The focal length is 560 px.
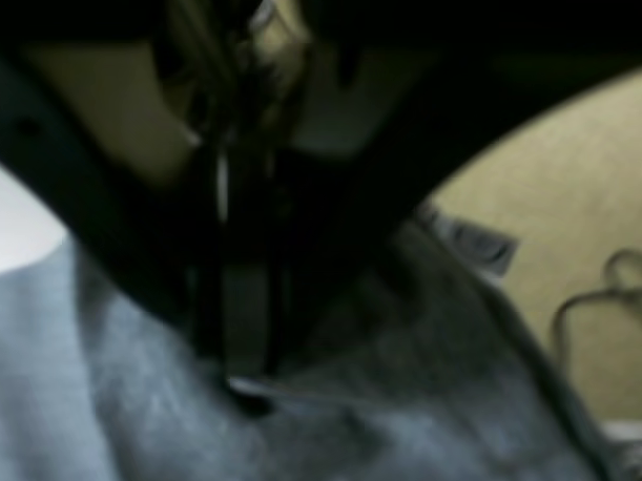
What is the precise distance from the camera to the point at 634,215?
90.4 centimetres

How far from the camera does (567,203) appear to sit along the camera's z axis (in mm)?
923

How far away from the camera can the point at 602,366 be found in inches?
32.87

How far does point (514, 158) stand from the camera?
3.150ft

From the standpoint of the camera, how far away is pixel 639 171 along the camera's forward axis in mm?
926

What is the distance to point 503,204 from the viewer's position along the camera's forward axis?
0.94 metres

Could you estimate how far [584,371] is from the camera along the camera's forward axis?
0.83 m

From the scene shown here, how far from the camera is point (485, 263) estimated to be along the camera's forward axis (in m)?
0.88

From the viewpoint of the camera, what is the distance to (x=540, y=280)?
886 millimetres
